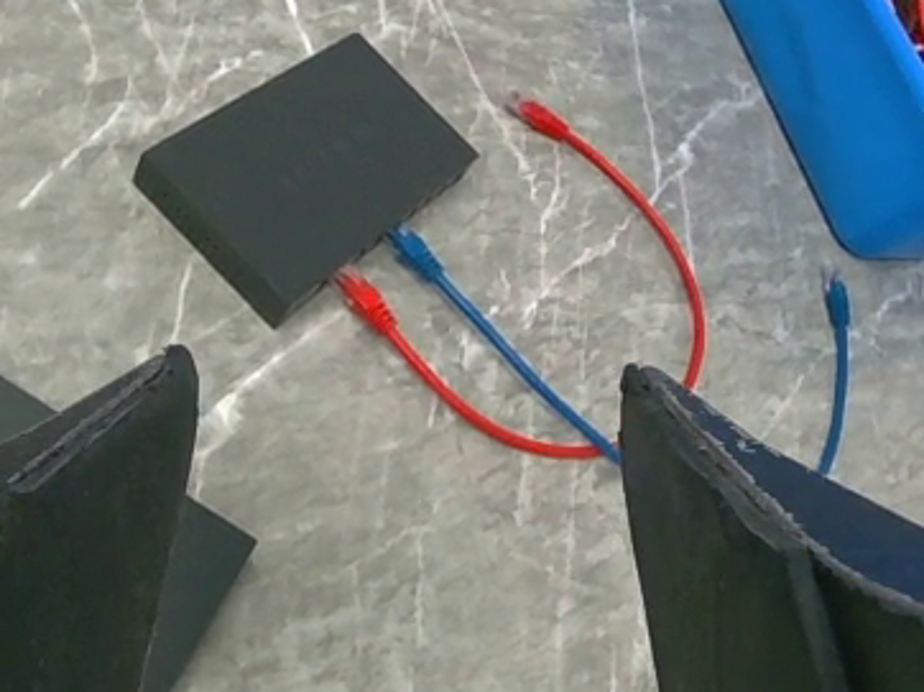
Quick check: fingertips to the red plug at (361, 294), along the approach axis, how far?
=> about 21.8 centimetres
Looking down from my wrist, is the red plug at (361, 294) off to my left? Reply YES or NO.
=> YES
